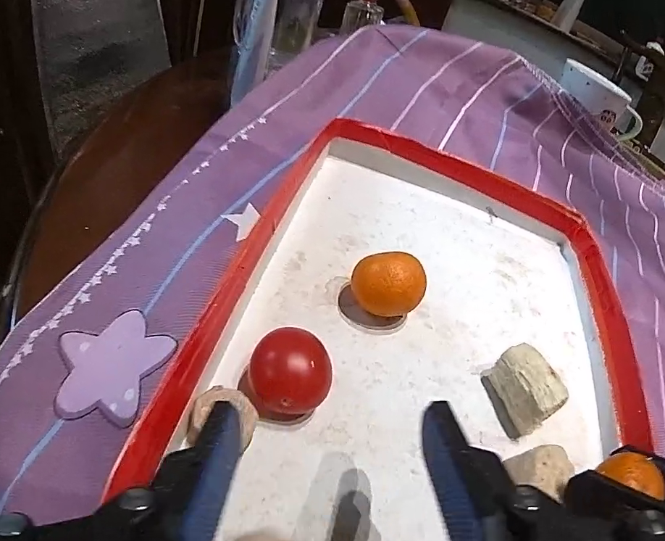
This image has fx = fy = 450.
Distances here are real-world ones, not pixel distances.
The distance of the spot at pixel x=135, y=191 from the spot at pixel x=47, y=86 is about 33.1 cm.
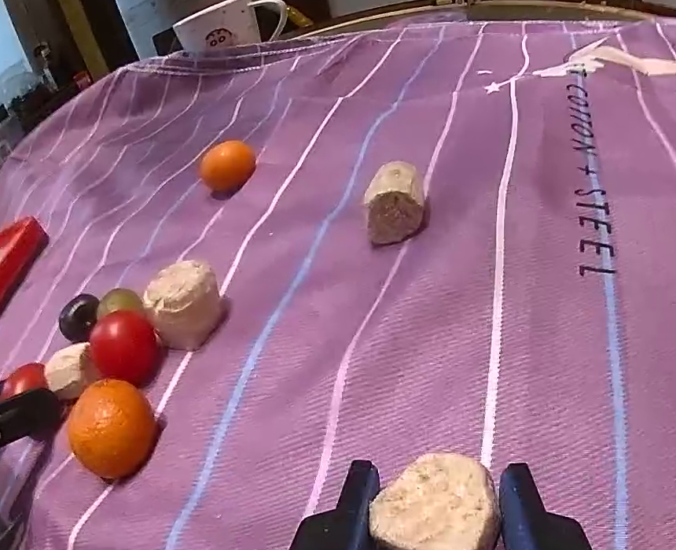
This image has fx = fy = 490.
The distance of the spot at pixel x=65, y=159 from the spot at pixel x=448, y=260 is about 52.1 cm.
